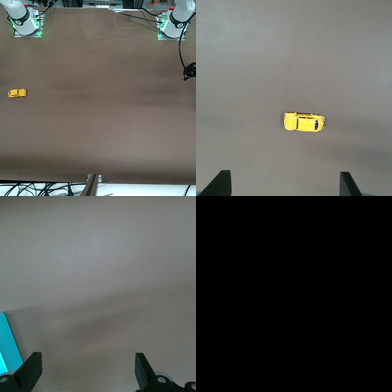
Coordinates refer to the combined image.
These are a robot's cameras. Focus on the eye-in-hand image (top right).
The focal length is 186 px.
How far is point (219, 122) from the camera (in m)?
0.518
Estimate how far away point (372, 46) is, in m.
0.465
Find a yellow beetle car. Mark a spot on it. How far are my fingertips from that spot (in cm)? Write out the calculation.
Where the fingertips would meet: at (287, 175), depth ≈ 16.4 cm
Yellow beetle car: at (303, 122), depth ≈ 47.4 cm
Ahead = object depth − fingertip depth = 47.4 − 16.4 = 31.0 cm
Right of the fingertips ≈ 2.3 cm
Down from the fingertips ≈ -2.3 cm
Distance = √(ahead² + right² + down²) = √(31.0² + 2.3² + (-2.3)²) = 31.2 cm
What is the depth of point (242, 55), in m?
0.479
